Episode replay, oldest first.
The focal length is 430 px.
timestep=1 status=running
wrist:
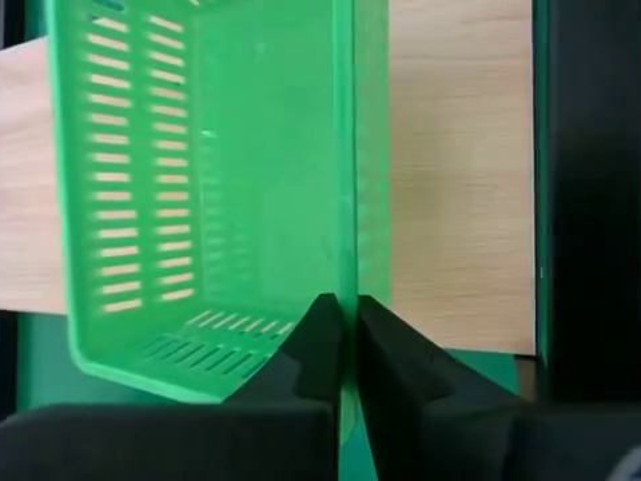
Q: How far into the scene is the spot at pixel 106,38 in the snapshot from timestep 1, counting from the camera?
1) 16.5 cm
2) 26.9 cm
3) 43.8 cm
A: 1) 16.5 cm
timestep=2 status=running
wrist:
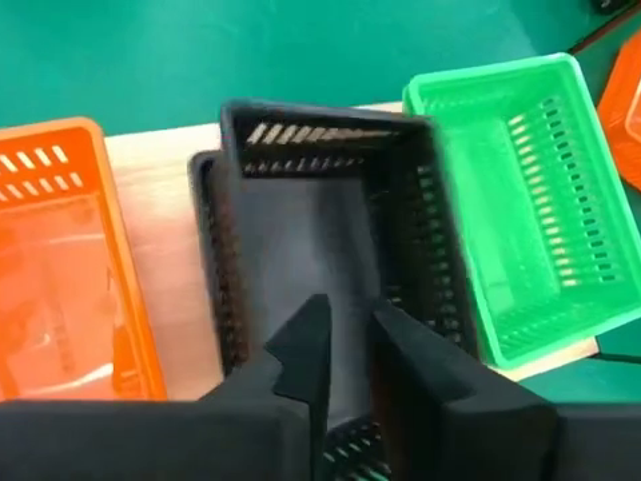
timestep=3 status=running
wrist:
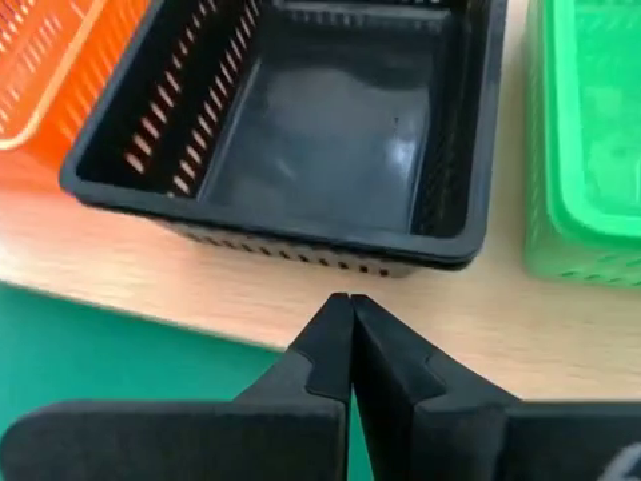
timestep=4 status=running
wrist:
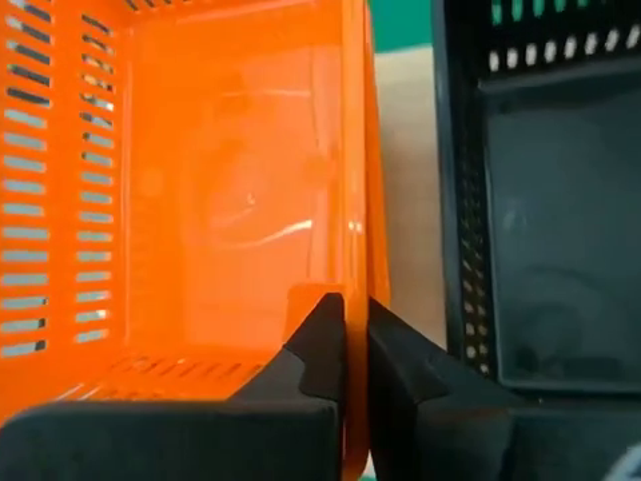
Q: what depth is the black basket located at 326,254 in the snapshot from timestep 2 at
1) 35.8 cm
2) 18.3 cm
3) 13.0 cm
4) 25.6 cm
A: 4) 25.6 cm
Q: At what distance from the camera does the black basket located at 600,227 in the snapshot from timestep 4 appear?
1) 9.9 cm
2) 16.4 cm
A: 2) 16.4 cm
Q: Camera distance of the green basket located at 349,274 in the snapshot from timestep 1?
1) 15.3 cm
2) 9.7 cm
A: 2) 9.7 cm
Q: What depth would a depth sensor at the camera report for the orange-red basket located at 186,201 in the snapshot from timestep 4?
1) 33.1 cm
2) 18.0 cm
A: 2) 18.0 cm
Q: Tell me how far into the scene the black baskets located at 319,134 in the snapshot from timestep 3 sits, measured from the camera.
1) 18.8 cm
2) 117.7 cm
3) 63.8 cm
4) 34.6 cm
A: 1) 18.8 cm
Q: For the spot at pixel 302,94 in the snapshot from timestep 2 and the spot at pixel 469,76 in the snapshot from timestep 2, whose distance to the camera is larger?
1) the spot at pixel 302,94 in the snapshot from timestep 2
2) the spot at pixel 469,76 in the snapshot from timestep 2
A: 1) the spot at pixel 302,94 in the snapshot from timestep 2
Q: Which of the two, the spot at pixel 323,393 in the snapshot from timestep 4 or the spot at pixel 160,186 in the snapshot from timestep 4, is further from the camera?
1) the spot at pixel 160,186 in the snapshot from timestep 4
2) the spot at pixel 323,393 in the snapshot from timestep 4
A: 1) the spot at pixel 160,186 in the snapshot from timestep 4
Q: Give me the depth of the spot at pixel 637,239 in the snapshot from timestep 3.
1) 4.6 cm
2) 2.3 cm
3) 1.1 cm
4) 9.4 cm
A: 4) 9.4 cm
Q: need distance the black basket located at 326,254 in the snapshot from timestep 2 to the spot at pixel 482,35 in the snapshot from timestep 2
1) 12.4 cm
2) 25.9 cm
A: 2) 25.9 cm
